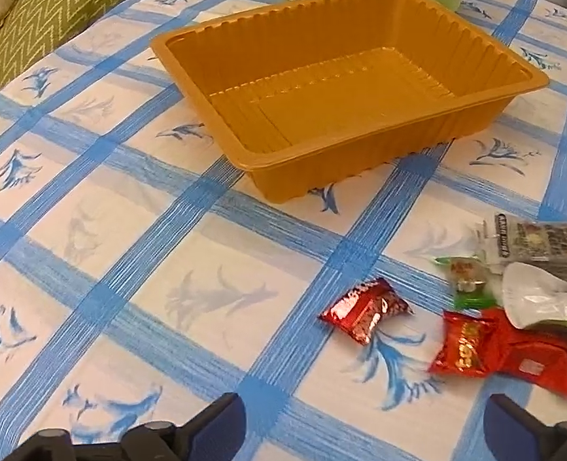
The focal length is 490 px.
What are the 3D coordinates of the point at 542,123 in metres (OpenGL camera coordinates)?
(0.240, 0.108, -0.409)

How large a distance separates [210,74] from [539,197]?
30.2 centimetres

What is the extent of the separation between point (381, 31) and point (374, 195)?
23.3 cm

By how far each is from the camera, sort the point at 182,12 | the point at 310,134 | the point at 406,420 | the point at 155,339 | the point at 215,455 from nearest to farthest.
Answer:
the point at 215,455 → the point at 406,420 → the point at 155,339 → the point at 310,134 → the point at 182,12

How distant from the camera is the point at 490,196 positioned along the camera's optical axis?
34.4cm

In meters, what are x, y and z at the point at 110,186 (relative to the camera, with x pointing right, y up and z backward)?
(-0.135, 0.036, -0.363)

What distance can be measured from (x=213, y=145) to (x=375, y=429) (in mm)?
254

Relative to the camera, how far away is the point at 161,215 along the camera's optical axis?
0.339 metres

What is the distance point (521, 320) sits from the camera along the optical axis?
9.40 inches

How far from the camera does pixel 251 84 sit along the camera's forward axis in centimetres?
44.8

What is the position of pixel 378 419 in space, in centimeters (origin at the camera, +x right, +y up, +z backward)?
(4.7, -9.7, -23.4)

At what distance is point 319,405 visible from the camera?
0.792 feet

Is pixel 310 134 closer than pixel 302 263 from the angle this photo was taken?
No

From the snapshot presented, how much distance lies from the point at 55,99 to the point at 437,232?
39.6cm

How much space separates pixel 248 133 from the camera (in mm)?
397

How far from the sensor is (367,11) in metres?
0.461

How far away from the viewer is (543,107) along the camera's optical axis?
425 mm

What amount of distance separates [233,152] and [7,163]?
0.828 ft

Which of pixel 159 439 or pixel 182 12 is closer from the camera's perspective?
pixel 159 439

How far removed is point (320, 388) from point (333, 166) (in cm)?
15.2

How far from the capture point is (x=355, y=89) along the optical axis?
44.0 centimetres

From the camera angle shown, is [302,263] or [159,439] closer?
[159,439]

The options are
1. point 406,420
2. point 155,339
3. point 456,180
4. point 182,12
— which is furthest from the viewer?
point 182,12
